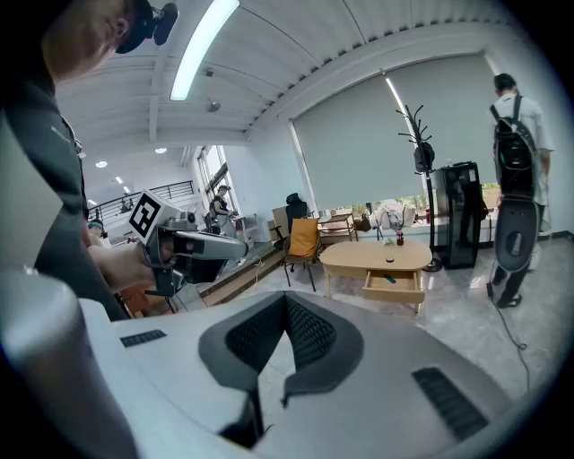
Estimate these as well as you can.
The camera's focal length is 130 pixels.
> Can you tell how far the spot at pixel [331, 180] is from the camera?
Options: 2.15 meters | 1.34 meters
2.15 meters
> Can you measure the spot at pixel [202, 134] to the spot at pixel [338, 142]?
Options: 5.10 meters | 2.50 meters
2.50 meters
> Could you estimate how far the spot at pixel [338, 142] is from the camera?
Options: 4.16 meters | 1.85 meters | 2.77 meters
1.85 meters
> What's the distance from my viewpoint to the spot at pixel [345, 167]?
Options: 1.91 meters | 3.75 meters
1.91 meters
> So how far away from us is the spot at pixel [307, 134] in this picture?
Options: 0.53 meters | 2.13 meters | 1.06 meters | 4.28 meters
2.13 meters
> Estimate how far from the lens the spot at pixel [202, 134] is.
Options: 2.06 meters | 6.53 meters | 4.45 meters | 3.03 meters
2.06 meters
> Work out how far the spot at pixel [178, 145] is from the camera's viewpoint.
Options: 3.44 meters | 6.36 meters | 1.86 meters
1.86 meters
